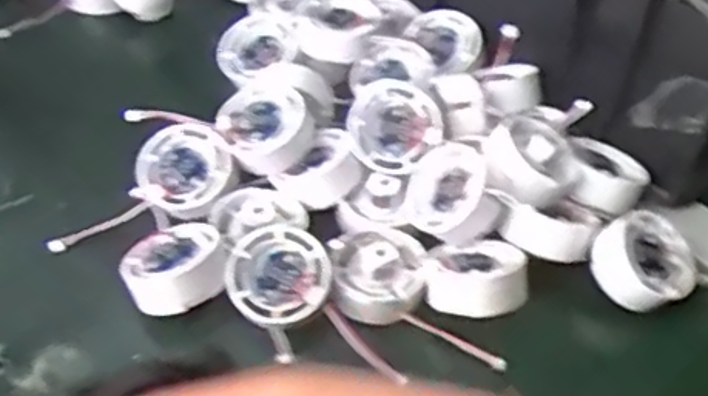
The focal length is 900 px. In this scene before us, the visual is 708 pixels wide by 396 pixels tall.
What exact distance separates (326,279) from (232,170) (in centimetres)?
10.2

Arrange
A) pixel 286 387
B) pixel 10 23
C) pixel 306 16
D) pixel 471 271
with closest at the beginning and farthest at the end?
pixel 286 387 → pixel 471 271 → pixel 306 16 → pixel 10 23

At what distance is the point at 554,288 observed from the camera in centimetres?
53.3

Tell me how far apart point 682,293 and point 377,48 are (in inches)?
10.46

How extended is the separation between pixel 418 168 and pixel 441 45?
14.1 centimetres

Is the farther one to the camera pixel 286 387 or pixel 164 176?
pixel 164 176

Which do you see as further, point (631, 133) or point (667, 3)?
point (631, 133)

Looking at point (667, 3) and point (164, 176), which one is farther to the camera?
point (164, 176)

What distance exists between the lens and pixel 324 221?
0.557 meters

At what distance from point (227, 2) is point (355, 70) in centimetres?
16.6

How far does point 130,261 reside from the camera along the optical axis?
512 mm

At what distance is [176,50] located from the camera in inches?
28.73

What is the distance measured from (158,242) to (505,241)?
0.202m

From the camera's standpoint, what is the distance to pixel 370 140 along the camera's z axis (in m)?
0.551

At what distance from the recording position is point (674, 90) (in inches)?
20.96

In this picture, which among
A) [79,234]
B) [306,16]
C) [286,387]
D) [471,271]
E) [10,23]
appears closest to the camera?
[286,387]

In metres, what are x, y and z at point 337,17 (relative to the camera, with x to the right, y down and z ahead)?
(-0.012, -0.128, 0.640)

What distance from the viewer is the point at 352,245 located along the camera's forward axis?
1.735 ft

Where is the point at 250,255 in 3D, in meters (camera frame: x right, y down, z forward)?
(-0.058, 0.032, 0.504)

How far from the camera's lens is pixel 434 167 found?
54.0 cm

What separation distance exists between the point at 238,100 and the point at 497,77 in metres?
0.172

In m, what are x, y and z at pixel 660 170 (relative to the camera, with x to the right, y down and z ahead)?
(0.197, -0.018, 0.571)

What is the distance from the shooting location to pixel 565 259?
0.527 metres
